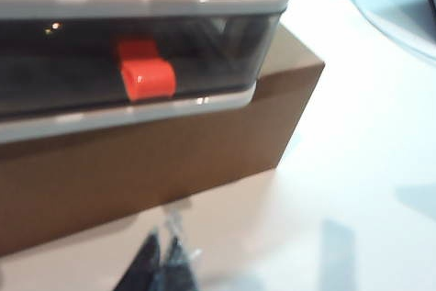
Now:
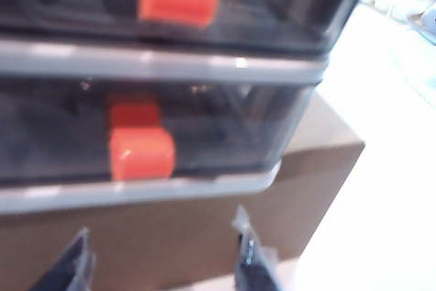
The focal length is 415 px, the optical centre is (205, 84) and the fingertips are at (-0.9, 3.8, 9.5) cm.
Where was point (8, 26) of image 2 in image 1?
out of view
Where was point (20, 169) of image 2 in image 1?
[50, 100]
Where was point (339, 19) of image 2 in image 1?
out of view
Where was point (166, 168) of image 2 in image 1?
[170, 89]
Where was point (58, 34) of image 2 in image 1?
out of view
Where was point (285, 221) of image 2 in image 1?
[263, 136]
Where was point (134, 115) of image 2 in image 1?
[138, 49]
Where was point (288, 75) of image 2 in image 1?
[258, 7]
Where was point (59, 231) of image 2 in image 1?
[80, 154]
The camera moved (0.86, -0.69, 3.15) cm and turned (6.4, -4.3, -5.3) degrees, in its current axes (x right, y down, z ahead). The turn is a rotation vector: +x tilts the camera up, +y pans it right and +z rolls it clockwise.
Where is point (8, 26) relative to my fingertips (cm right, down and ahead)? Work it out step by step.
Same point in image 1: out of view, so can't triangulate
Depth ~ 10.1 cm
Right of the camera = (x - centre x) * depth / focal length = (8 - 205) * 10.1 / 415 = -4.8 cm
Down from the camera = (y - centre y) * depth / focal length = (26 - 84) * 10.1 / 415 = -1.4 cm
Offset = (right, down, depth) - fingertips = (-4.8, -1.4, 10.1) - (-0.9, 3.8, 9.5) = (-3.9, -5.2, 0.6) cm
Is that point where the fingertips would close? no
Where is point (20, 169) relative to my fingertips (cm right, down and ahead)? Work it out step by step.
Same point in image 1: (50, 100)
Lens distortion: small
With the camera's turn undone = (50, 100) rotated by (-6.4, 4.3, 5.3) degrees = (80, 133)
Shift in x = 80 - 20 = 60 px
Pixels from centre = 80 - 205 = -125 px
Depth = (focal length * move right - pixels from centre * move ahead) / shift = (415 * 0.86 - (-125) * 3.15) / 60 = (356.9 - (-393.75)) / 60 = 750.65 / 60 = 12.5 cm
Right of the camera = (x - centre x) * depth / focal length = (20 - 205) * 12.5 / 415 = -5.6 cm
Down from the camera = (y - centre y) * depth / focal length = (169 - 84) * 12.5 / 415 = 2.6 cm
Offset = (right, down, depth) - fingertips = (-5.6, 2.6, 12.5) - (-0.9, 3.8, 9.5) = (-4.7, -1.2, 3.0) cm
Is that point where the fingertips would close? no
